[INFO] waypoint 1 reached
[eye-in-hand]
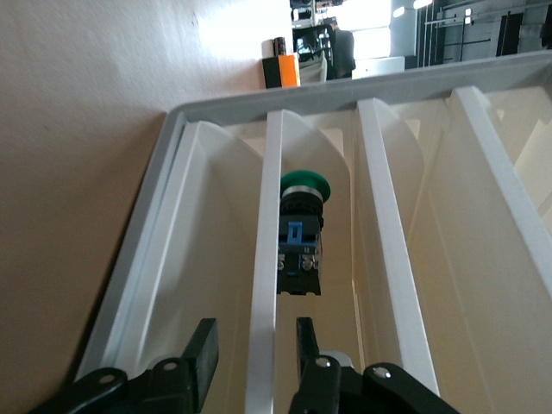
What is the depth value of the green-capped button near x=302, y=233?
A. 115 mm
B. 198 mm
B. 198 mm
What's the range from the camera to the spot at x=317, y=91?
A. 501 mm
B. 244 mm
B. 244 mm
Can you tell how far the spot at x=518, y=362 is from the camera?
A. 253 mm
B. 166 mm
B. 166 mm
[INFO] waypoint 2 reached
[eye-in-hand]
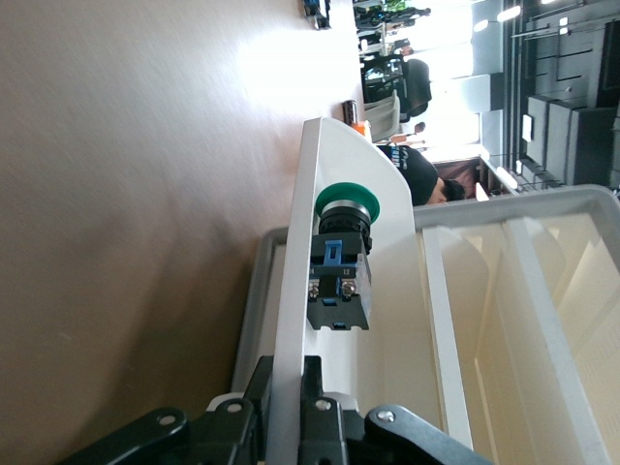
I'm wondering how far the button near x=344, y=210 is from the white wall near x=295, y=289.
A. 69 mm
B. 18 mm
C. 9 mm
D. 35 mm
A. 69 mm
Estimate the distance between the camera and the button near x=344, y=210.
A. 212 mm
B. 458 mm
A. 212 mm
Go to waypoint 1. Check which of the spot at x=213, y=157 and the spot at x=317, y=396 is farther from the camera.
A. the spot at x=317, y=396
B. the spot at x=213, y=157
B. the spot at x=213, y=157
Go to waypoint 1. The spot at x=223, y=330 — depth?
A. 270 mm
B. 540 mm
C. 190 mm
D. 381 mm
A. 270 mm
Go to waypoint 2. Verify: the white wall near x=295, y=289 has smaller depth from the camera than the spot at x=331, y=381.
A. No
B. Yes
B. Yes
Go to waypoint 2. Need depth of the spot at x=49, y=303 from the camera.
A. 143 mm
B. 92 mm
A. 143 mm
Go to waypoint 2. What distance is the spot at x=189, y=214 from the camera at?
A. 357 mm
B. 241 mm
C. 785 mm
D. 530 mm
B. 241 mm
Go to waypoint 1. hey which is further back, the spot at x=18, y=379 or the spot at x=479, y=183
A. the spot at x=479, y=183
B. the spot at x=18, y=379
A. the spot at x=479, y=183
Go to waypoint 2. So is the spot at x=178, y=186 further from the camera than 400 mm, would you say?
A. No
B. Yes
A. No
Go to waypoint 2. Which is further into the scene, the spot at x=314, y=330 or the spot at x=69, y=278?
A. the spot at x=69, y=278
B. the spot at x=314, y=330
B. the spot at x=314, y=330
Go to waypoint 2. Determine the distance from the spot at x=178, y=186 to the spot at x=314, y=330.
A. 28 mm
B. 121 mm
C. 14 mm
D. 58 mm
B. 121 mm
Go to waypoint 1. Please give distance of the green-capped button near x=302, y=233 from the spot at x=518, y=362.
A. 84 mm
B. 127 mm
B. 127 mm
